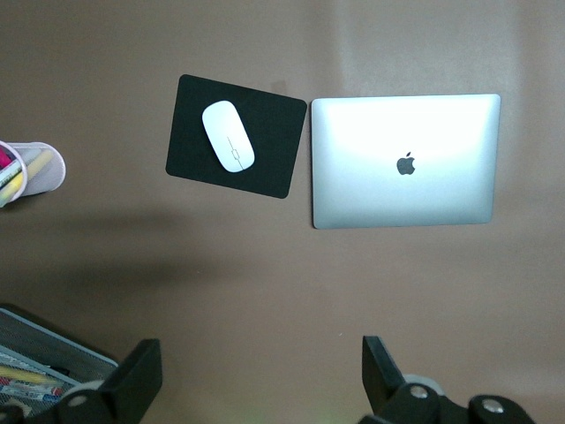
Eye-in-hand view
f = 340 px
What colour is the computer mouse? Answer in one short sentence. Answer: The computer mouse is white.
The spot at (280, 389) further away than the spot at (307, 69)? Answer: yes
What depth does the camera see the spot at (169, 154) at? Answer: 55.8 cm
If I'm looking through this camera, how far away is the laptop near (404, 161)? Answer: 55.4 cm
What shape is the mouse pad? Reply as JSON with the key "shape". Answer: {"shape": "rectangle with rounded corners"}
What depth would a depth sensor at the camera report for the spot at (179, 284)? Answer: 60.1 cm
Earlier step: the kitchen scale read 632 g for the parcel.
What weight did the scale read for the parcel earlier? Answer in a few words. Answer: 632 g
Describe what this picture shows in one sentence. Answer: A closed laptop, a mouse on a mouse pad, a cup of pens and a holder with more pens sit on a plain surface, with gripper fingers at the bottom edge.
